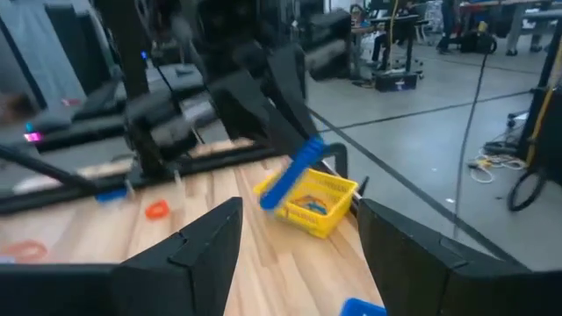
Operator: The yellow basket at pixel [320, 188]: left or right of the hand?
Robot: right
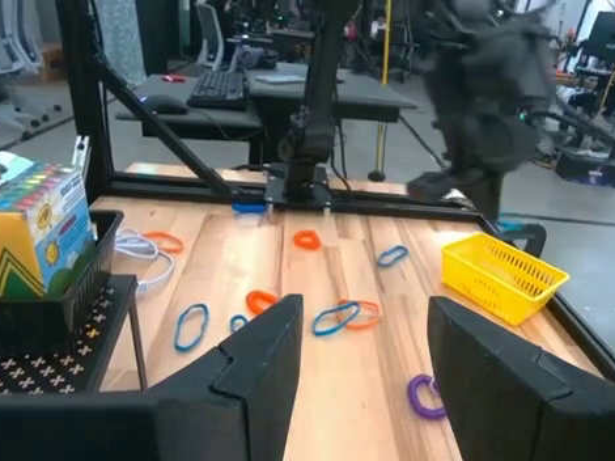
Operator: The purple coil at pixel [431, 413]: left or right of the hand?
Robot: right
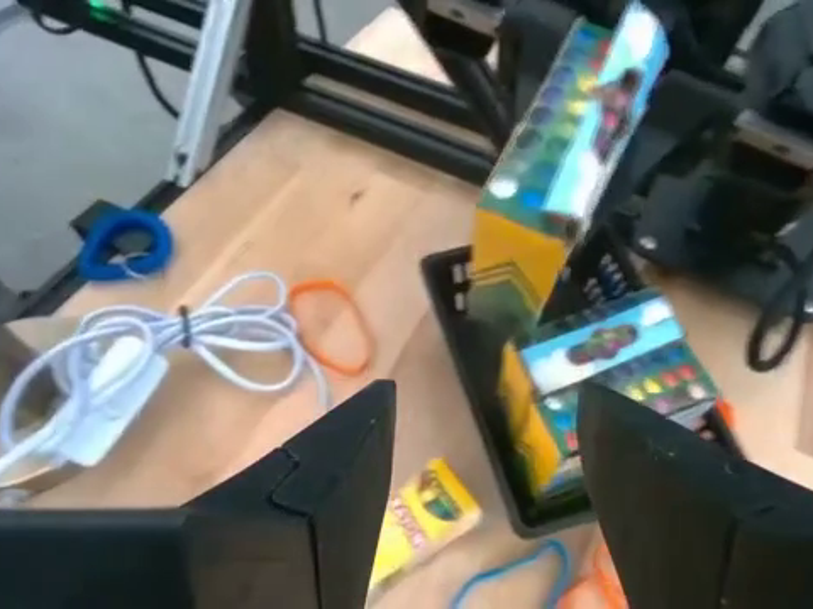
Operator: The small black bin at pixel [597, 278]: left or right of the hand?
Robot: right
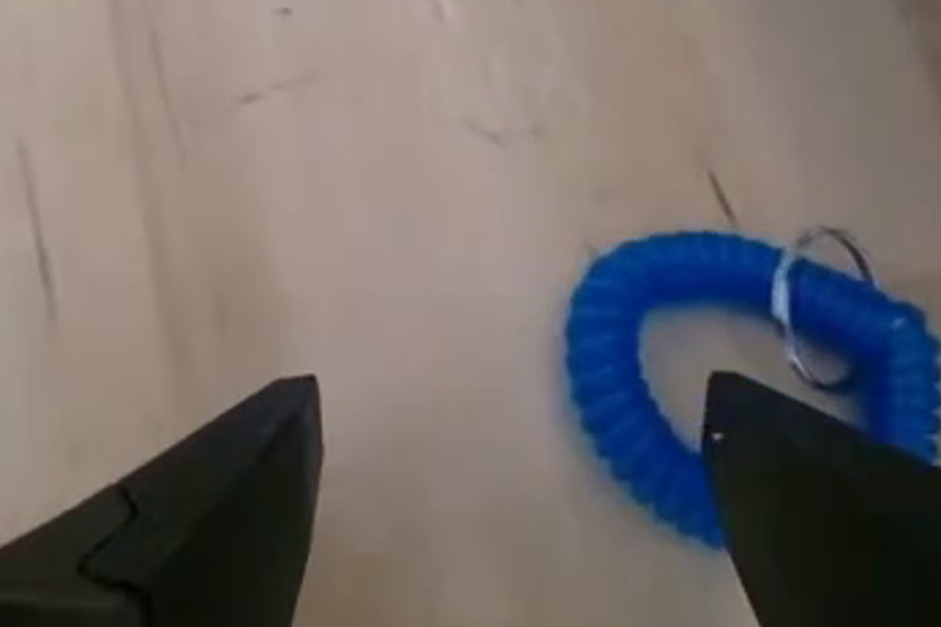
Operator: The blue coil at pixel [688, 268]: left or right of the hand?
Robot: right
